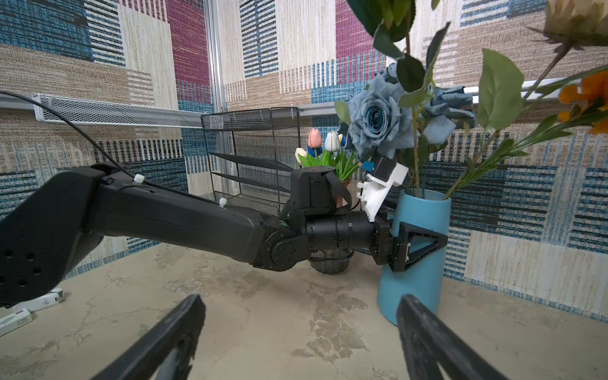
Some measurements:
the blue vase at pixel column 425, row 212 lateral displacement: 7.3 in to the right
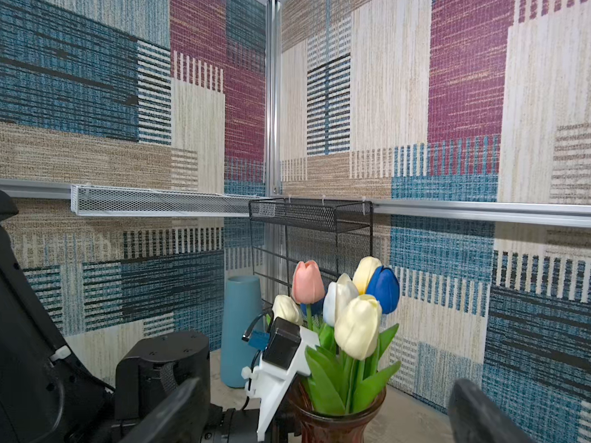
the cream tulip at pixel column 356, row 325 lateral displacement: 1.1 in to the right
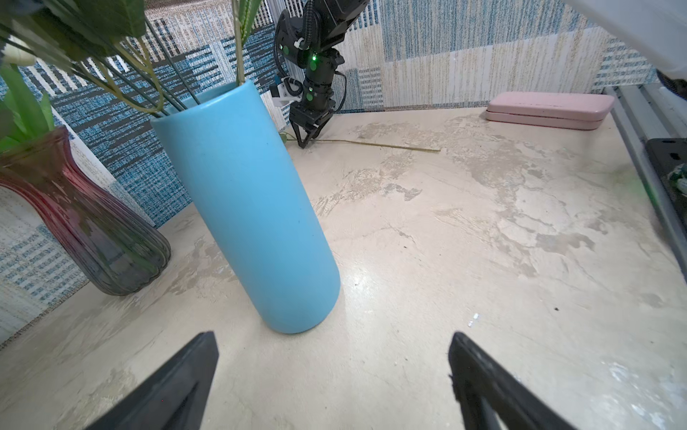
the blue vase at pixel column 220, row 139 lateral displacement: 2.6 in to the left
